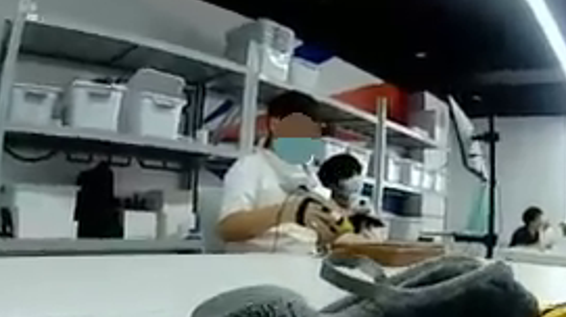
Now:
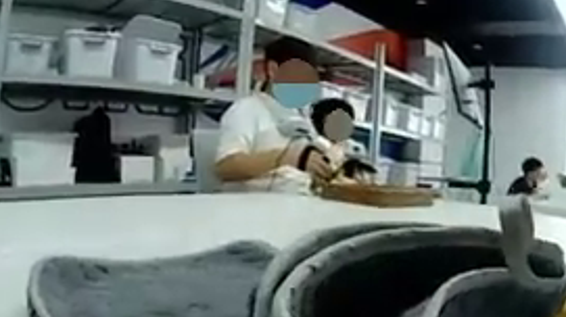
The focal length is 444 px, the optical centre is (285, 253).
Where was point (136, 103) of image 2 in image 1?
[140, 157]
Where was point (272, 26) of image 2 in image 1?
[275, 81]
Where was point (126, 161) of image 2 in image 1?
[129, 216]
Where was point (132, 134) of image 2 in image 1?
[135, 188]
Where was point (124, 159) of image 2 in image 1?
[127, 214]
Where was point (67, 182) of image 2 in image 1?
[69, 236]
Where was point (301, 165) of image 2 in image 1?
[300, 219]
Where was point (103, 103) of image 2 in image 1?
[107, 156]
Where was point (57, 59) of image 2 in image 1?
[61, 110]
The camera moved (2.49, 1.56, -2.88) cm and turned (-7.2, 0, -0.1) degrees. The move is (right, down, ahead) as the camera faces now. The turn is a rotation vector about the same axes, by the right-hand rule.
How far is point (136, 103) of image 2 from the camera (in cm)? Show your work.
In image 1: (140, 157)
Lens distortion: too large to triangulate
Estimated depth ≈ 278.8 cm
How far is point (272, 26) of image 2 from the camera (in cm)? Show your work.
In image 1: (275, 81)
Lens distortion: too large to triangulate
Estimated depth ≈ 273.8 cm
